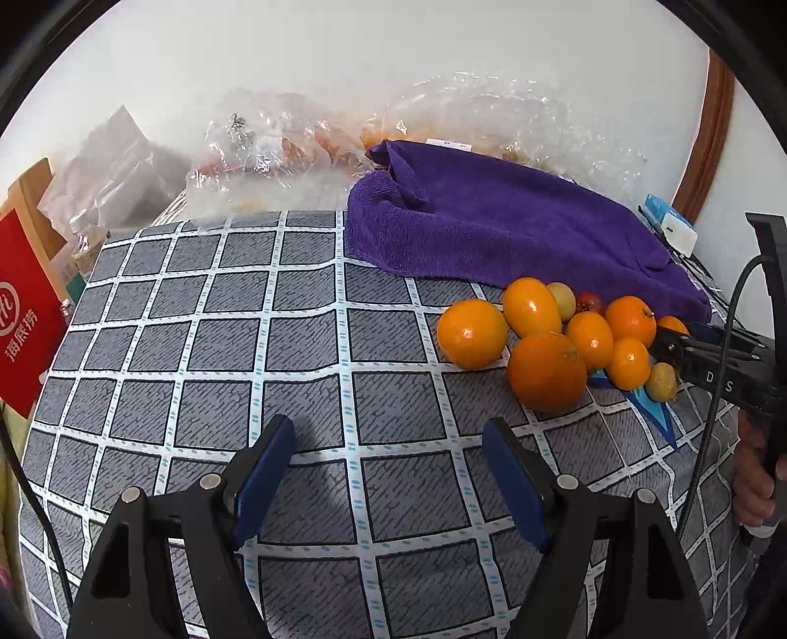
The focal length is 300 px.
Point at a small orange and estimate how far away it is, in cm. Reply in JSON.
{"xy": [627, 371], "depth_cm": 13.3}
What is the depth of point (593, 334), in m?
0.138
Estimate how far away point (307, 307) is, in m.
0.158
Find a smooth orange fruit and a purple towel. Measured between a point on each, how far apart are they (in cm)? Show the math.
Smooth orange fruit: pixel (471, 329), depth ≈ 13.0 cm
Purple towel: pixel (457, 236), depth ≈ 16.4 cm
Gap across the image ≈ 5.5 cm
Depth gap = 16.4 - 13.0 = 3.4 cm
Total distance = √(gap across the image² + depth gap²) = √(5.5² + 3.4²) = 6.5 cm
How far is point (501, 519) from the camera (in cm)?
9.7
